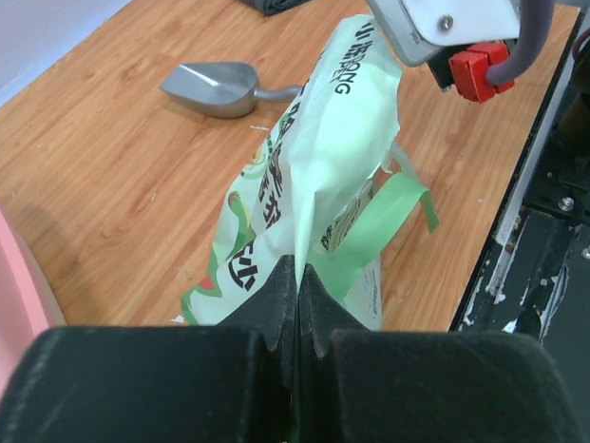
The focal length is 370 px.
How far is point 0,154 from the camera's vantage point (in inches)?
20.57

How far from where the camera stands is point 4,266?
31.6 centimetres

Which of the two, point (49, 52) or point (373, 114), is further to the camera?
point (49, 52)

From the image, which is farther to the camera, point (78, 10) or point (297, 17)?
point (78, 10)

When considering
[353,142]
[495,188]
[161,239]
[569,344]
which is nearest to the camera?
[353,142]

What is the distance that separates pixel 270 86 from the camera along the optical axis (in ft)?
1.69

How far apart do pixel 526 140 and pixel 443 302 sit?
22.8cm

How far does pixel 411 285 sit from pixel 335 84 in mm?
243

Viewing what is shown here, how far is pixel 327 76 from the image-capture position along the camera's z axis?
0.539 feet

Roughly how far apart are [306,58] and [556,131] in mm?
331

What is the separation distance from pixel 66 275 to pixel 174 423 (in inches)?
17.75

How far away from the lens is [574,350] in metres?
0.30

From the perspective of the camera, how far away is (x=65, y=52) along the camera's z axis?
631mm

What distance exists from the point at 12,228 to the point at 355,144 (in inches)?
14.33

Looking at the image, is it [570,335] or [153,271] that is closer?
[570,335]

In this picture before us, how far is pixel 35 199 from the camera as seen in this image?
0.47m

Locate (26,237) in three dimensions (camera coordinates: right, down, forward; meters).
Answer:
(-0.322, 0.019, 0.443)

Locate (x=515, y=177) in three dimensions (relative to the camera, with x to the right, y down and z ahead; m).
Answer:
(0.236, -0.047, 0.392)

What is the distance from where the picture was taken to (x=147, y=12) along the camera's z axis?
657 millimetres

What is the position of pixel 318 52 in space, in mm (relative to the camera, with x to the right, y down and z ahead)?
(35, -245, 537)

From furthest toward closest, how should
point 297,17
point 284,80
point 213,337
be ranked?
1. point 297,17
2. point 284,80
3. point 213,337

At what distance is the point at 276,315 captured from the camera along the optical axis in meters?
0.09
